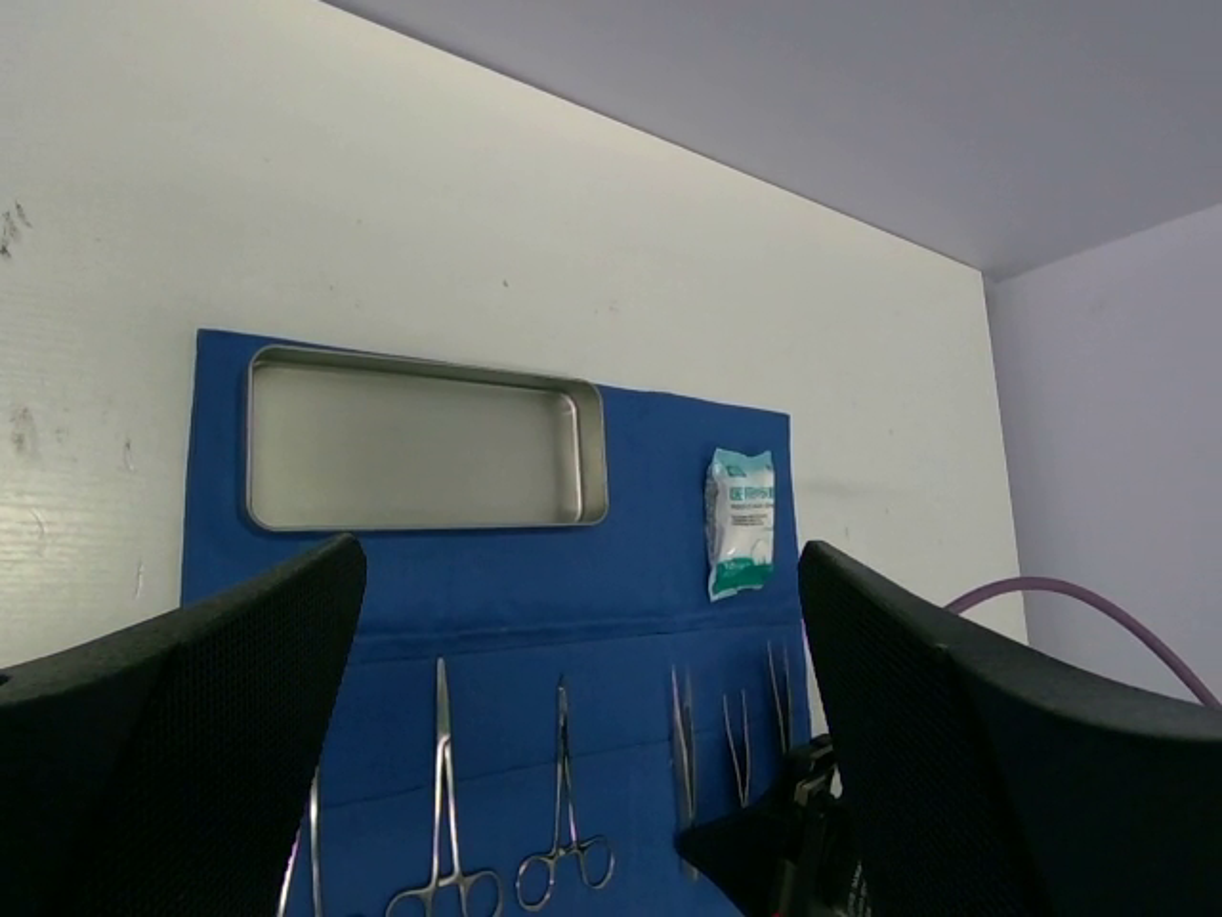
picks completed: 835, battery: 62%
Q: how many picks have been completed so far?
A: 835 picks have been completed so far.
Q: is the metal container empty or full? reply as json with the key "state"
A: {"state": "empty"}
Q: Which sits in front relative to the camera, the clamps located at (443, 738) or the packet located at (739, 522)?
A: clamps
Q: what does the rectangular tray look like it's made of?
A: shiny silver metal
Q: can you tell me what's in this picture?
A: a blue cloth on a white surface holds a metal tray, a small white and green packet, and several scissor-handled tools and tweezers, with dark gripper parts in the foreground.
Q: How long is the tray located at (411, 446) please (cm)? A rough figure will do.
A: 21
